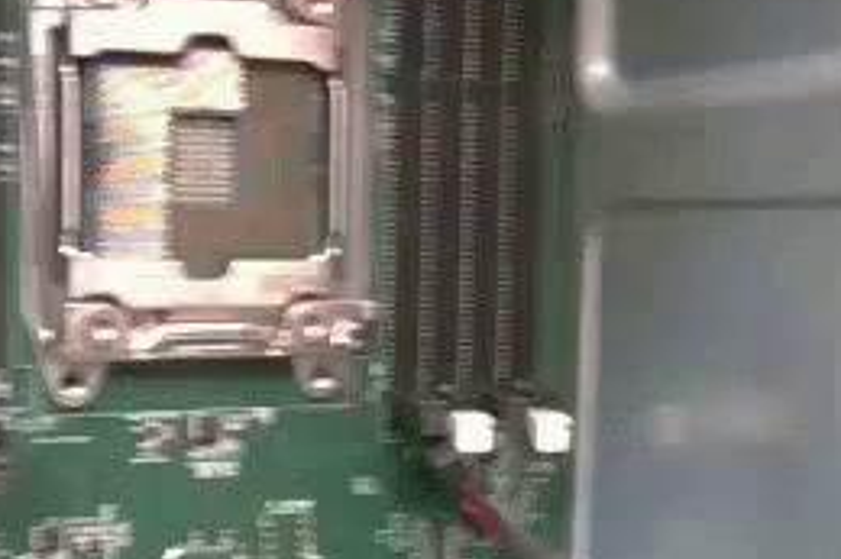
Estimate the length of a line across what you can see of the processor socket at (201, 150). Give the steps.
True size ≈ 7.1 cm
Edge pixels: (24, 154), (367, 148)
Apparent size = √((367 - 24)² + (154 - 148)²) = 343 px
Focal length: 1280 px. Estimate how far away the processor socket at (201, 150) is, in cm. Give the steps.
Depth = focal length · true size / apparent size = 1280 · 7.1 / 343 = 26.5 cm
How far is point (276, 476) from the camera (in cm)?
27.1
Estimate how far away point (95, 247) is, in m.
0.264
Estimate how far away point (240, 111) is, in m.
0.264
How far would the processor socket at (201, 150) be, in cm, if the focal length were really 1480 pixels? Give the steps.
Depth = focal length · true size / apparent size = 1480 · 7.1 / 343 = 30.6 cm
